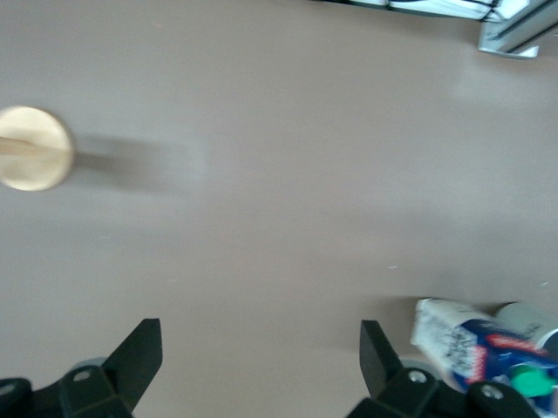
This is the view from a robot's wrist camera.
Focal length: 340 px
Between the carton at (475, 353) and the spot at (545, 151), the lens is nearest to the carton at (475, 353).
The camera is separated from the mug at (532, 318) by 46 centimeters.
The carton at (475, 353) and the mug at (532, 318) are 16 centimeters apart.
